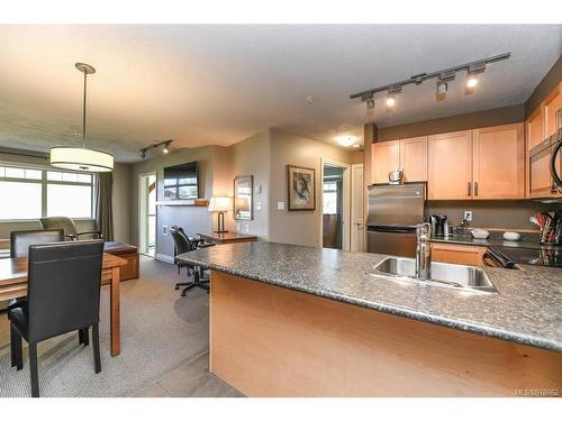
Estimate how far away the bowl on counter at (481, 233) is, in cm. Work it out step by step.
Edge pixels: (470, 233), (490, 234)
True span ≈ 22.3 cm
Span in pixels = √((490 − 470)² + (234 − 233)²) = 20 px
Focal length ≈ 260 px
Distance = focal length × true span ÷ span in pixels = 260 × 22.3 ÷ 20 = 289.9 cm
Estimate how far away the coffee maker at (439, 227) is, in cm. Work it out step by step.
Edge pixels: (439, 214), (439, 237)
True span ≈ 29.3 cm
Span in pixels = 237 − 214 = 23 px
Distance = focal length × true span ÷ span in pixels = 260 × 29.3 ÷ 23 = 331.2 cm
